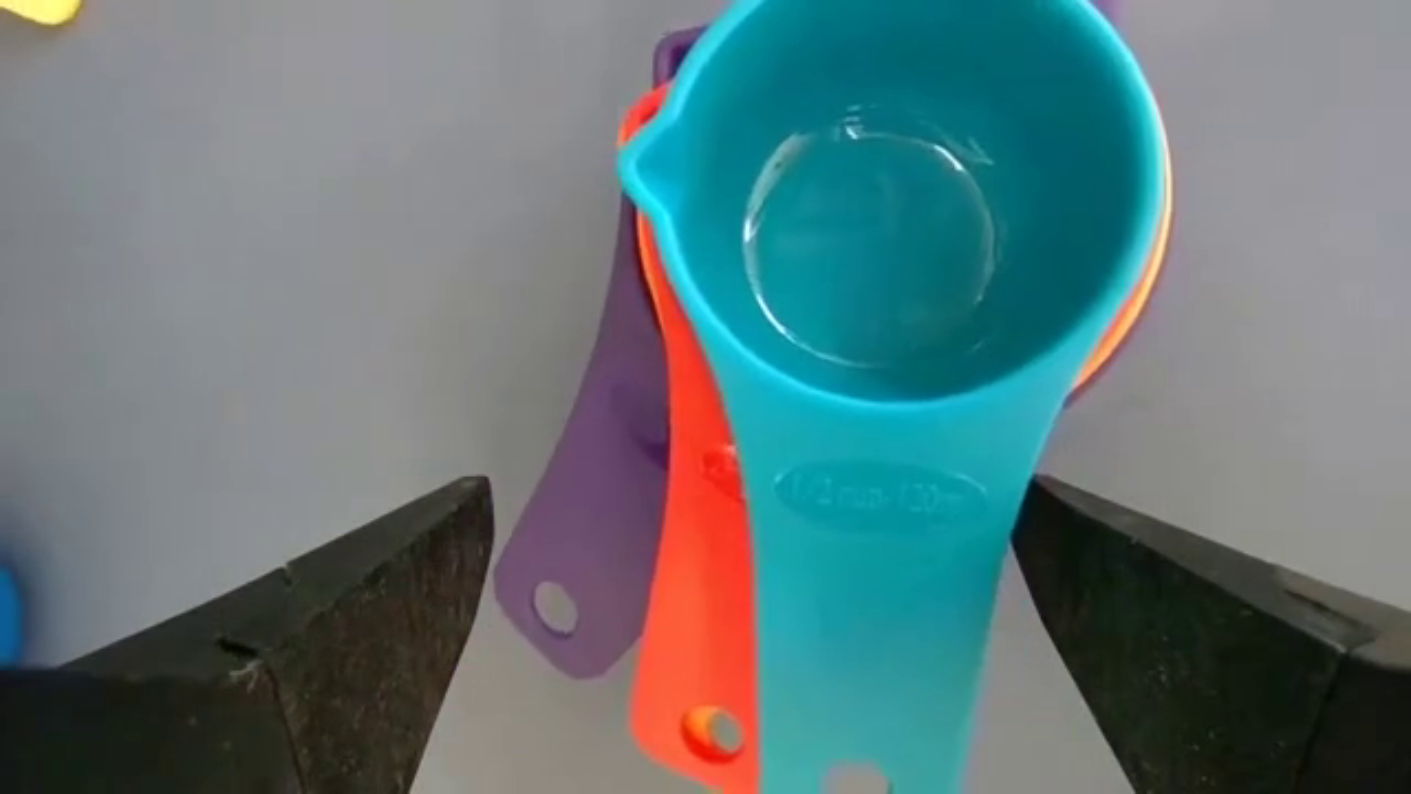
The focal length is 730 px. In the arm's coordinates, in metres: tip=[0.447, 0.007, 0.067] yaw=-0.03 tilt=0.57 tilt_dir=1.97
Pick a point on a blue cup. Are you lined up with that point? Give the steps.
Blue cup: pixel (894, 175)
Where the gripper would land: (775, 526)
Offset right in the image: about 0.019 m
Offset up in the image: about 0.056 m
Image right, in the arm's axes = (cos(yaw), sin(yaw)) = (cos(-0.03), sin(-0.03)) = (1.000, -0.030)
Image up, in the arm's axes = (-sin(yaw), cos(yaw)) = (0.030, 1.000)
Move = offset right * image right + offset up * image up = 0.019 * (1.000, -0.030) + 0.056 * (0.030, 1.000) = (0.021, 0.055) m
New position = tip + move = (0.447, 0.007) + (0.021, 0.055) = (0.468, 0.062) m
Length of the move = sqrt(0.021^2 + 0.055^2) = 0.059 m
Lined up (within 0.02 m)? 0.059 >= 0.02, so no
